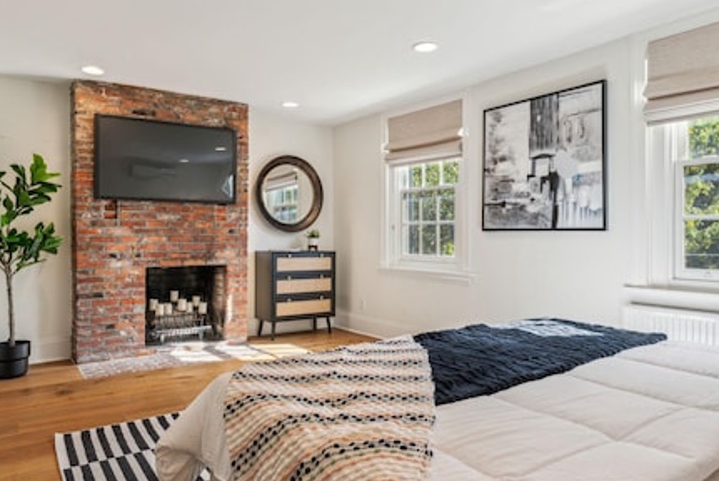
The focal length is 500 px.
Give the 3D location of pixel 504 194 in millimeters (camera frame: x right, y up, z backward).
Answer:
(1127, 359, -3979)

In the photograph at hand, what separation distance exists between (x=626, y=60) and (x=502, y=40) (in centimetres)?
77

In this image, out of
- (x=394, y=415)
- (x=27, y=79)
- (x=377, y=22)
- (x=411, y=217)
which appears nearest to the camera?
(x=394, y=415)

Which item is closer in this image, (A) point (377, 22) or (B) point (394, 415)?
(B) point (394, 415)

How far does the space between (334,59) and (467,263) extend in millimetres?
1982

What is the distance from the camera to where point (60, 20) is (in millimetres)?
2930

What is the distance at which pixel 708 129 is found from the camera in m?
3.02

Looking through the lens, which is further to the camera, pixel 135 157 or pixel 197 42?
pixel 135 157

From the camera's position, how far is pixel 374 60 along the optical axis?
3702 millimetres

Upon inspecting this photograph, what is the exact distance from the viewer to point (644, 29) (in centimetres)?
314

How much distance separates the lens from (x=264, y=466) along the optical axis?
1254 mm

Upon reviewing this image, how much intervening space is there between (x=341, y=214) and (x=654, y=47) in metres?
3.47

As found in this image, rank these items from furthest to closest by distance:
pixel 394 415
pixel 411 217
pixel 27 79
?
pixel 411 217 → pixel 27 79 → pixel 394 415

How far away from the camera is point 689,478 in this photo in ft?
3.71

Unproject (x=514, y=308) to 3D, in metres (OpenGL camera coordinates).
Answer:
(1.19, -0.52, -3.94)

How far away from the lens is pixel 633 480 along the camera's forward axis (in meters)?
1.07

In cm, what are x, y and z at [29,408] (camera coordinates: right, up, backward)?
(-207, -105, -304)

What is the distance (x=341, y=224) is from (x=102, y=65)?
2.95 metres

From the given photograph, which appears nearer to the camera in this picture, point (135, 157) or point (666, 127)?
point (666, 127)

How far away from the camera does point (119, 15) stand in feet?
9.41

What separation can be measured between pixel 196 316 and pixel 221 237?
85 cm

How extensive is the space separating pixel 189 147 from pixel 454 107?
2442 mm

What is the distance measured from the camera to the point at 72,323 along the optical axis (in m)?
4.22
